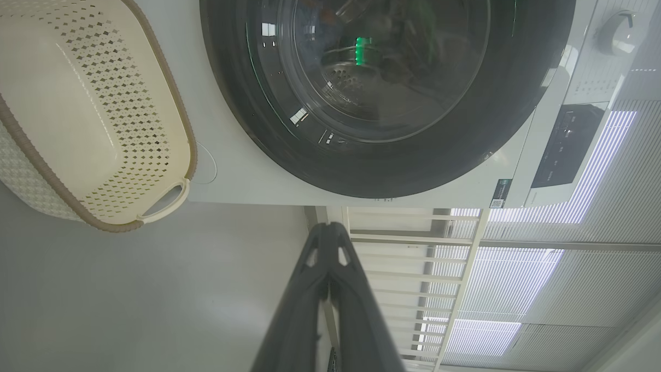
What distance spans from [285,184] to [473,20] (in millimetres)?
382

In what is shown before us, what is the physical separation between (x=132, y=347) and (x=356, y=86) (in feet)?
1.976

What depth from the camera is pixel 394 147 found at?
40.8 cm

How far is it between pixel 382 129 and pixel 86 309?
1.751ft

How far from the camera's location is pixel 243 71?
36.4 centimetres

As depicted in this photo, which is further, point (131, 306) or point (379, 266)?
point (379, 266)

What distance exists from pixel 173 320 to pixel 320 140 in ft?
1.668

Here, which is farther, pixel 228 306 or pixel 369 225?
pixel 369 225

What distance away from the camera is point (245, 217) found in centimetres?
89.0

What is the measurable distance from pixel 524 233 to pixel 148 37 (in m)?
1.880

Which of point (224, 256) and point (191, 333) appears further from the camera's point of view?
point (224, 256)

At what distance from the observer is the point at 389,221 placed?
1.596 metres

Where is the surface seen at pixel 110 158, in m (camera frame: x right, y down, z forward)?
(-0.367, -0.045, 0.434)

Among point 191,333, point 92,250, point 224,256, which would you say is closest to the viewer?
point 92,250

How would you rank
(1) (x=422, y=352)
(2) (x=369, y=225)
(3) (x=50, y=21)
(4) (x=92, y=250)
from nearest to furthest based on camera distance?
(3) (x=50, y=21)
(4) (x=92, y=250)
(2) (x=369, y=225)
(1) (x=422, y=352)

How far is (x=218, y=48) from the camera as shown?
1.137 feet

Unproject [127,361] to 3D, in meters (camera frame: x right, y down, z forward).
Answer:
(-0.360, 0.311, 0.456)

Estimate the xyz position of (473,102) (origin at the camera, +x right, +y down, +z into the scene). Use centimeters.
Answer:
(19.6, -11.4, 35.4)

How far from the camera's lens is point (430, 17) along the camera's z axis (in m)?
0.341

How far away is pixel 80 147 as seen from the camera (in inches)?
15.26

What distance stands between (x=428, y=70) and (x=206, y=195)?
477 millimetres

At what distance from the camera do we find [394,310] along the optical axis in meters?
2.060

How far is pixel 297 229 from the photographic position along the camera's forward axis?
4.762ft
